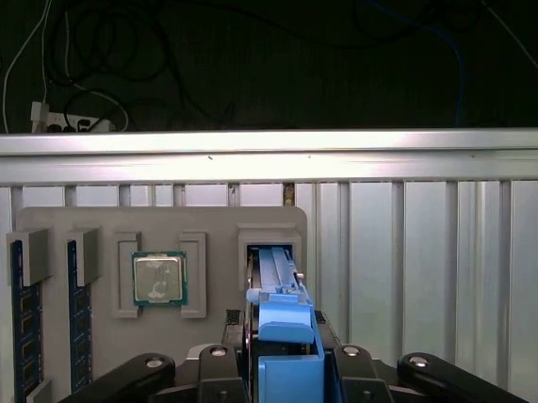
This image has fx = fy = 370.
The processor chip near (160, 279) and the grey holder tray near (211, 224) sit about 0.050 meters from each other.
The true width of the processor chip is 0.036 meters.
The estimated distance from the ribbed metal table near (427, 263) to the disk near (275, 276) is 0.155 meters.
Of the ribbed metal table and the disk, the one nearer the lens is the disk.
